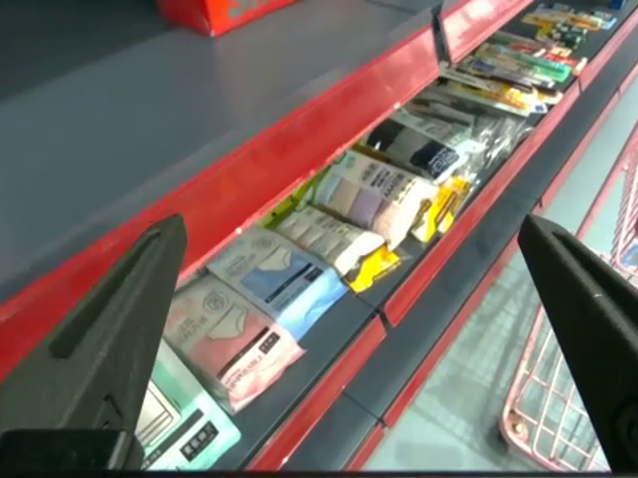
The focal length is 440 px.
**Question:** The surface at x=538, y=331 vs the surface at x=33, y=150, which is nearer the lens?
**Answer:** surface at x=33, y=150

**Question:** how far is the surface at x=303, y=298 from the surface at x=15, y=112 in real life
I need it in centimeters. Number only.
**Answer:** 41.9

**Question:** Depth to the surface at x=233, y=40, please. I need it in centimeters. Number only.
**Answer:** 30.6

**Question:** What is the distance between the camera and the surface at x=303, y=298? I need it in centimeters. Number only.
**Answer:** 60.9

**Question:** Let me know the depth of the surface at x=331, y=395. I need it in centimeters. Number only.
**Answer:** 59.0

